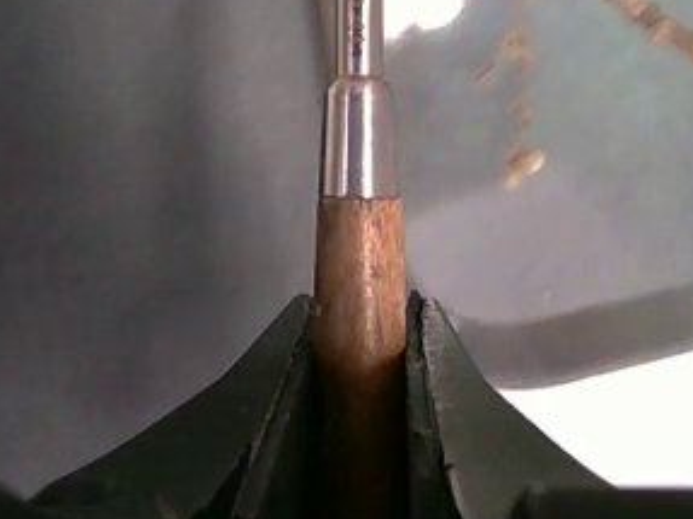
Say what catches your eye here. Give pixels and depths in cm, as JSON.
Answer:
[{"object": "wooden-handled server", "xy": [358, 225], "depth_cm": 11.4}]

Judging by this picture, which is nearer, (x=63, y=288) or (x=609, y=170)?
(x=63, y=288)

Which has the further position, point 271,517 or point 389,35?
point 389,35

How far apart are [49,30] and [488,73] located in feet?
0.311

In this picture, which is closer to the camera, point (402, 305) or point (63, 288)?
point (402, 305)

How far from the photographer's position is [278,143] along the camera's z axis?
0.203 m

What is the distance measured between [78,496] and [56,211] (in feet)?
0.448

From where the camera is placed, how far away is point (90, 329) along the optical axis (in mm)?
214

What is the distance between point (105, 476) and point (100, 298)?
0.442 ft

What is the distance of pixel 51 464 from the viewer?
0.225 metres

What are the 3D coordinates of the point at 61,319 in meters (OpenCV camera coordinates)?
(-0.062, 0.013, 0.212)

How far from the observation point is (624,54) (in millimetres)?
220

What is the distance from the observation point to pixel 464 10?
207mm

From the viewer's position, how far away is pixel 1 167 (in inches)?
7.74

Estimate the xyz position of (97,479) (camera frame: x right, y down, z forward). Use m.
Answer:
(-0.020, 0.018, 0.080)

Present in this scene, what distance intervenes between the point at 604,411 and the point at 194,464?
0.202 metres

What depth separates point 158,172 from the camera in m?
0.201

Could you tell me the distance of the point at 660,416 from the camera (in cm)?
27.1
